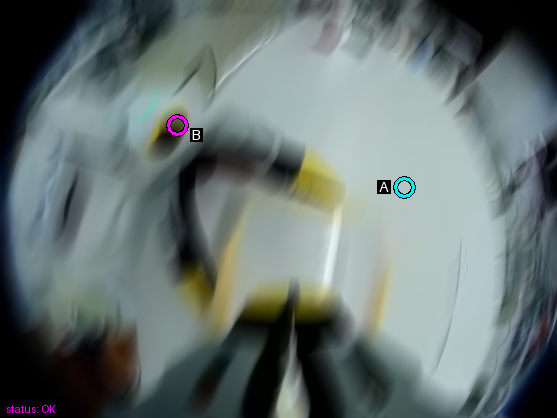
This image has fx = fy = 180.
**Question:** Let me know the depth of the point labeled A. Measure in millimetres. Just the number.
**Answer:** 266

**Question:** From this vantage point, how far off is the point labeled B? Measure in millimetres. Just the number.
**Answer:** 91

